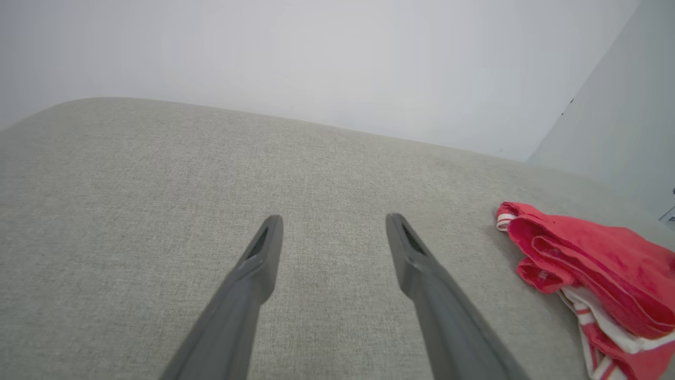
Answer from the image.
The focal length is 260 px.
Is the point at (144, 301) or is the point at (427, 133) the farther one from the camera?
The point at (427, 133) is the farther one.
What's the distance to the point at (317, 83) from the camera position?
About 551 mm.
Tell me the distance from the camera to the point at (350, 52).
Roughly 526 mm from the viewpoint.
